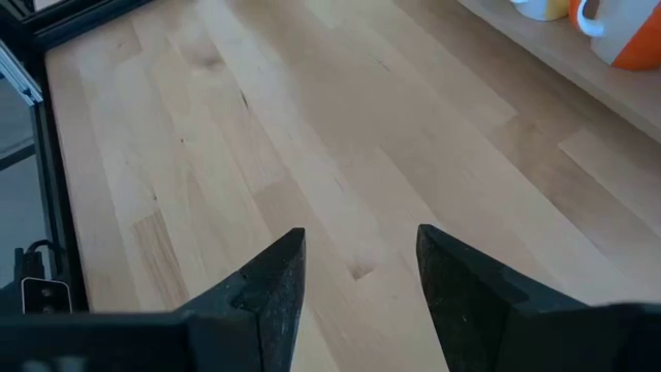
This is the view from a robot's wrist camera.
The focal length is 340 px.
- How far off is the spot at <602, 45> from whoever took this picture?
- approximately 11.5 in
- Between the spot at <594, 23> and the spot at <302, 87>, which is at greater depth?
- the spot at <302, 87>
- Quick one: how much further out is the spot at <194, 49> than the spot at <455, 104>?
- approximately 4.0 in
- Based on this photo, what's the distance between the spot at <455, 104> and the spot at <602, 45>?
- approximately 5.1 in
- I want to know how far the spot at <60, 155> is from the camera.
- approximately 16.6 in
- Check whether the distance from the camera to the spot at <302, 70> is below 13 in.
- no
